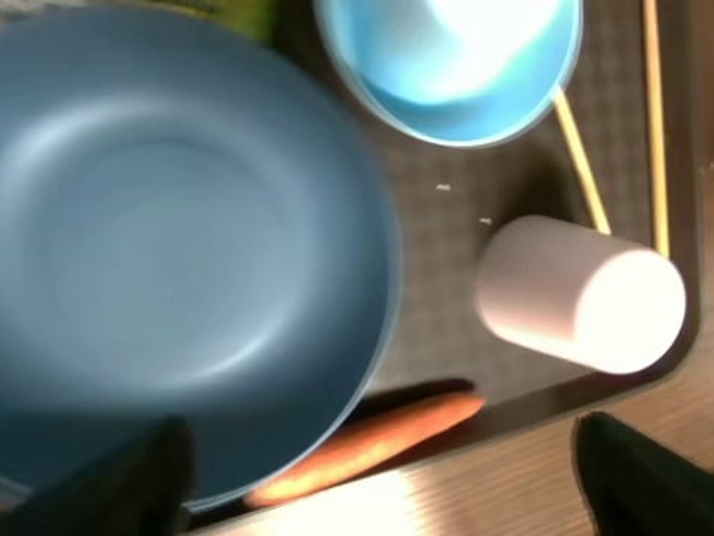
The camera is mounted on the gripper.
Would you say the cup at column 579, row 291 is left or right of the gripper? Relative to the end effector, the cup at column 579, row 291 falls on the right.
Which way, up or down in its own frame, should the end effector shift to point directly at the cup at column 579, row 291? To aim directly at the cup at column 579, row 291, the end effector must shift, in its own frame, down.
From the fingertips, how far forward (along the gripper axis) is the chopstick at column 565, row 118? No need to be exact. The along-axis distance from the fingertips to the chopstick at column 565, row 118 works out to 216 mm.
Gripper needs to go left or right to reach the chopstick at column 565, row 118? Aligning the TCP with the chopstick at column 565, row 118 requires a shift to the right.
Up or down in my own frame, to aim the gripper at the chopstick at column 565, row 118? For pointing at the chopstick at column 565, row 118, the required vertical shift in the tool frame is up.
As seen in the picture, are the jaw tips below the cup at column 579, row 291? Yes.
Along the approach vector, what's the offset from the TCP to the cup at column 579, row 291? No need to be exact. The axial distance from the jaws to the cup at column 579, row 291 is 111 mm.
